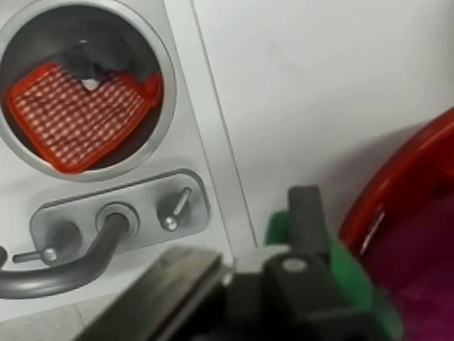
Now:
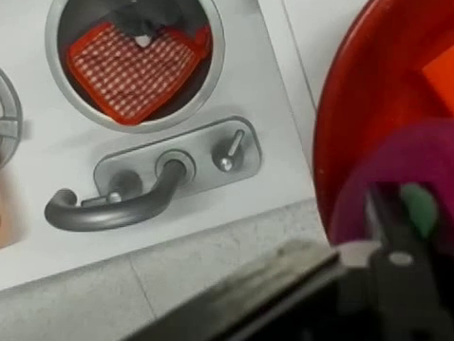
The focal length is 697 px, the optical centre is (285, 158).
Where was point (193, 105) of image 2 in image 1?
[140, 156]
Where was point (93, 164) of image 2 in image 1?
[30, 213]
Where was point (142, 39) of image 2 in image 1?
[90, 82]
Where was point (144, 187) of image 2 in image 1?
[84, 241]
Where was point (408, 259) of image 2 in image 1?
on the gripper
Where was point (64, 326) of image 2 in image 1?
out of view
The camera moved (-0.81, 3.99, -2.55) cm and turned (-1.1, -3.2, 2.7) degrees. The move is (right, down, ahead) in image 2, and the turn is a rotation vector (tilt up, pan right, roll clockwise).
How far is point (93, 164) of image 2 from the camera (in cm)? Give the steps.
In image 1: (30, 213)
Lens distortion: small
Without the rotation = (30, 213) rotated by (1.1, 3.2, -2.7) degrees = (76, 209)
Shift in y = 209 - 164 = 45 px
Pixels from centre = 209 - 158 = 51 px
Depth = (focal length * move down - pixels from centre * move ahead) / shift = (697 * 3.99 - 51 * (-2.55)) / 45 = (2781.03 - (-130.05)) / 45 = 2911.08 / 45 = 64.7 cm
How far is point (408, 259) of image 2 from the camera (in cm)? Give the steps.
In image 1: it moves with the camera, so can't triangulate
Depth by eye ≈ 12.8 cm
